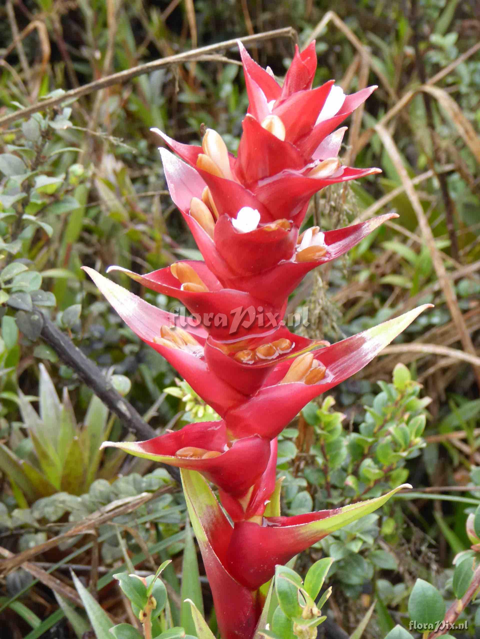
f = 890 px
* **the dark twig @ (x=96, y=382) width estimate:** 1.7 centimeters
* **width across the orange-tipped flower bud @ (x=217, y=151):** 1.3 centimeters
